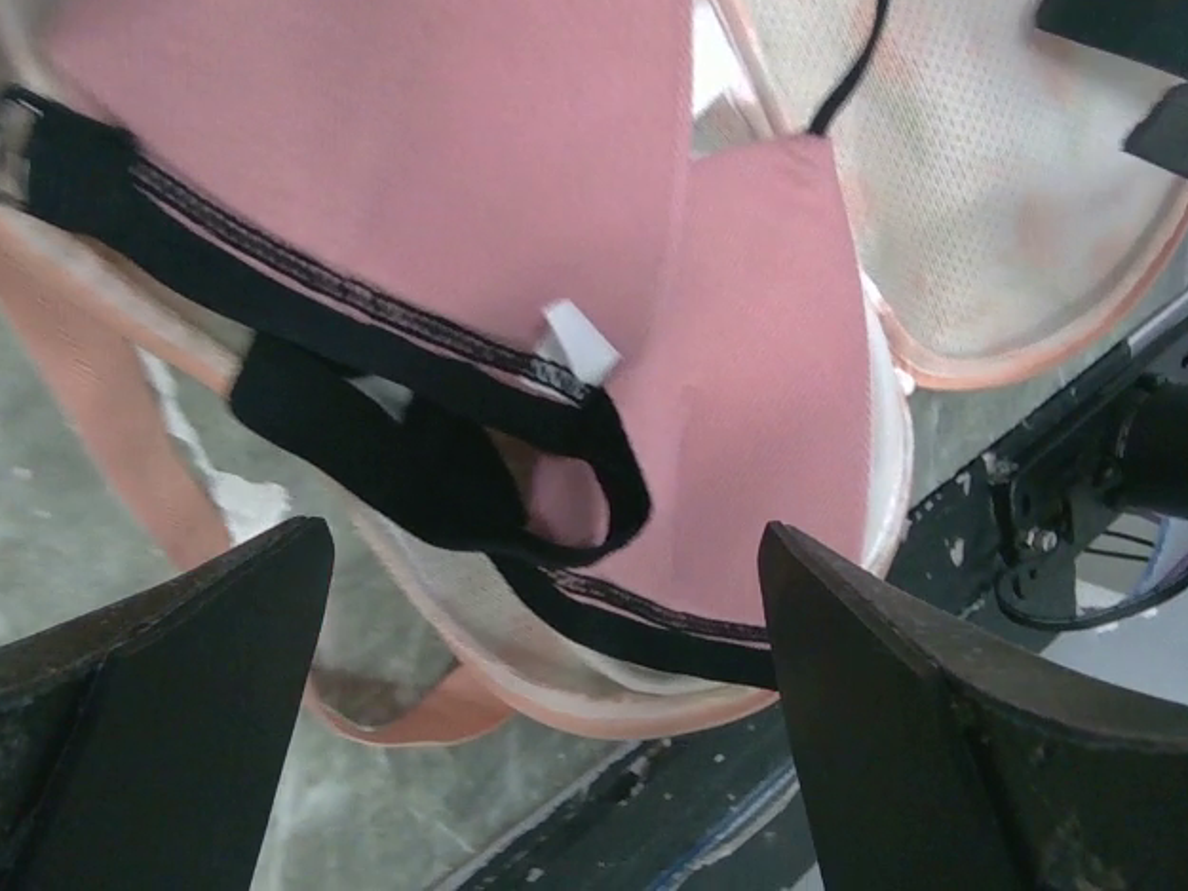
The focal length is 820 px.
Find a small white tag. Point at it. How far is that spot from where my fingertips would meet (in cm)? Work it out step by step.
Where the fingertips would meet: pixel (541, 536), depth ~ 14.9 cm
Small white tag: pixel (574, 344), depth ~ 16.4 cm
Ahead = object depth - fingertip depth = 16.4 - 14.9 = 1.5 cm
Right of the fingertips ~ 0.6 cm
Down from the fingertips ~ -3.6 cm
Total distance = sqrt(ahead**2 + right**2 + down**2) = sqrt(1.5**2 + 0.6**2 + (-3.6)**2) = 3.9 cm
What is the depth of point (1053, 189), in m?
0.262
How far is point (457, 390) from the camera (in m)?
0.160
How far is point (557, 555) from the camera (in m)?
0.181
